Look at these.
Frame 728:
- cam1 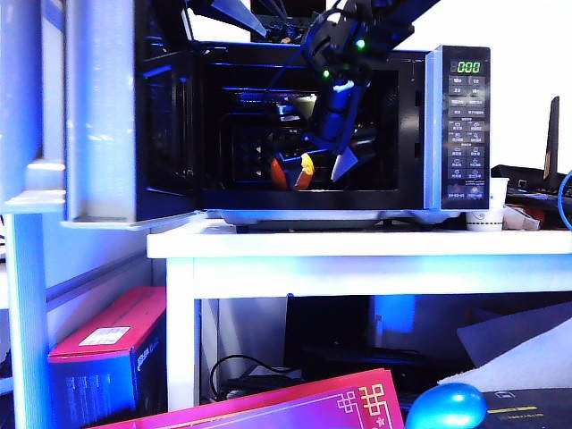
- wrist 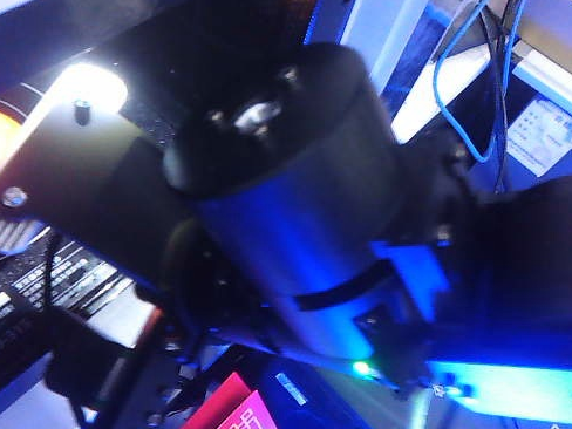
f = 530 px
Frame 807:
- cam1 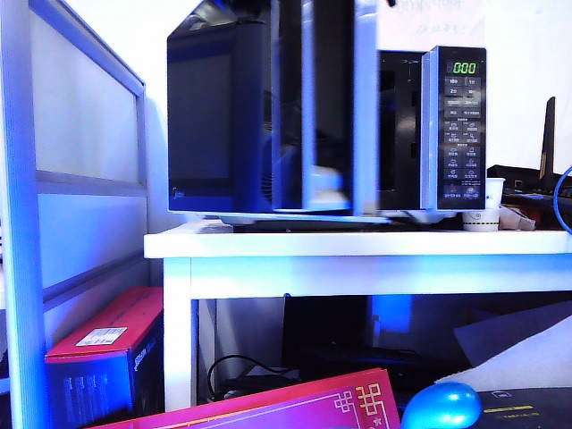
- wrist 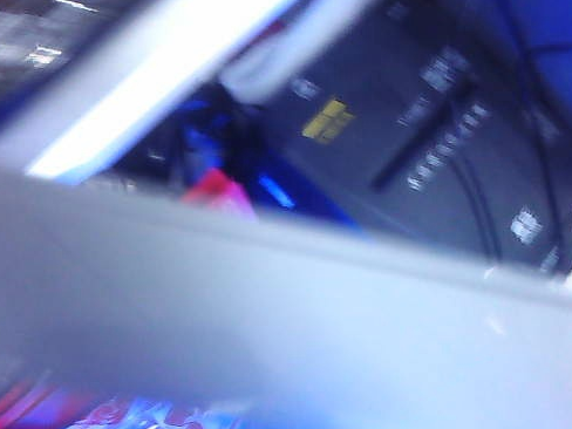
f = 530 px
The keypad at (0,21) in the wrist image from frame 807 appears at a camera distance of 0.310 meters.
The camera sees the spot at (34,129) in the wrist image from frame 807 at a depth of 0.320 meters.
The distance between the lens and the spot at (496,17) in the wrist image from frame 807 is 0.725 meters.
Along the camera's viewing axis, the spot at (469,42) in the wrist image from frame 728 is 0.570 meters out.
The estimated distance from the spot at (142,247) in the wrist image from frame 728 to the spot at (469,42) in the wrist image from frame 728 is 0.474 meters.
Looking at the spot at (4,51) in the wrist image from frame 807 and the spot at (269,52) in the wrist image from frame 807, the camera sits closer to the spot at (4,51) in the wrist image from frame 807.
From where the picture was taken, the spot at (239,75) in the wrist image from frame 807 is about 0.685 meters away.
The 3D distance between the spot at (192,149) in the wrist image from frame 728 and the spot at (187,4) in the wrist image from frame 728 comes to 0.194 meters.
